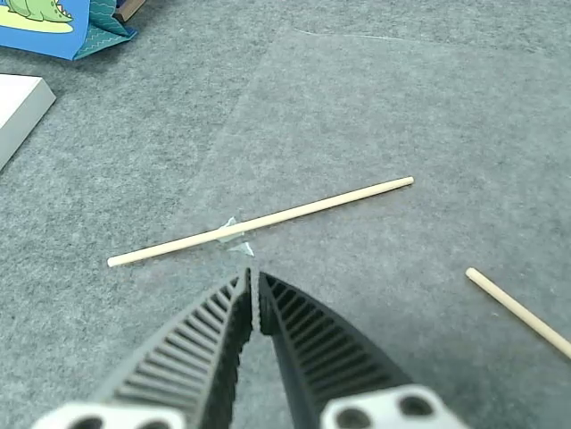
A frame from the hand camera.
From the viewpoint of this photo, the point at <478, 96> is 29.0 centimetres away.
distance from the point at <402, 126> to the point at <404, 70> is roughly 6.1 centimetres
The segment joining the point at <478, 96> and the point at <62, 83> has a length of 33.6 centimetres.
